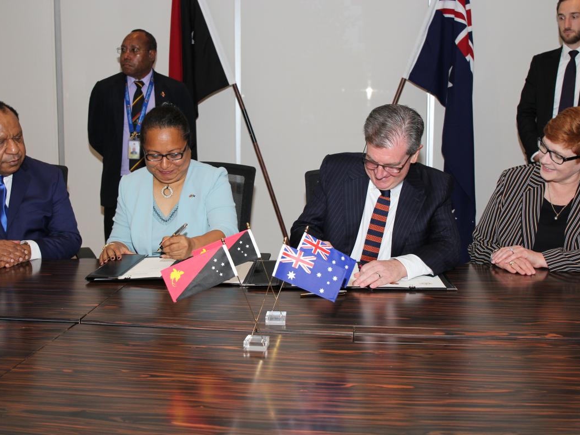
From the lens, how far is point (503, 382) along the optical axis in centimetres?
153

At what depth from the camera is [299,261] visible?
203 centimetres

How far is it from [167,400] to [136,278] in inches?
42.0

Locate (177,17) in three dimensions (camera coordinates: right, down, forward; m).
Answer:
(-0.96, -1.70, 5.16)

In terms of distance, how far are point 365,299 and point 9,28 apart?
4905mm

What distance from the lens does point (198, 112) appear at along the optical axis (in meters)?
5.64

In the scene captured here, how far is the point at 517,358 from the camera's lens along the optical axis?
1681 mm

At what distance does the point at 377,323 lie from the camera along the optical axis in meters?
1.93

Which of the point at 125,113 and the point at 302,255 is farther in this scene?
the point at 125,113

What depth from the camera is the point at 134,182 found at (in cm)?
308

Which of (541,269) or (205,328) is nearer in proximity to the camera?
(205,328)

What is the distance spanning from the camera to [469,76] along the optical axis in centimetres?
502

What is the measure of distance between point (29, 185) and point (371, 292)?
1.82 metres

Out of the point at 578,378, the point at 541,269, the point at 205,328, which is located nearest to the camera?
the point at 578,378

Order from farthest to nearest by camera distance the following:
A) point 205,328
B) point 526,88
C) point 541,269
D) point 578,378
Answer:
point 526,88 > point 541,269 > point 205,328 > point 578,378

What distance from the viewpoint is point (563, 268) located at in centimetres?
260

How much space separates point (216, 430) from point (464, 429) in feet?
1.74

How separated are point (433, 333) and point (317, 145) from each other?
12.6 feet

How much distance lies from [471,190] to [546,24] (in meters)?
1.61

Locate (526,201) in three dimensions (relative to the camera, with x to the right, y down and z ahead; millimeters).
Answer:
(1123, -75, 2904)

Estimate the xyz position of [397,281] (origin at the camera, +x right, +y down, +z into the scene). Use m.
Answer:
(0.42, 0.25, 2.39)

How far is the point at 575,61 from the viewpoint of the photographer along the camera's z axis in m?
4.52

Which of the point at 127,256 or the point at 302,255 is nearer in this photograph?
the point at 302,255
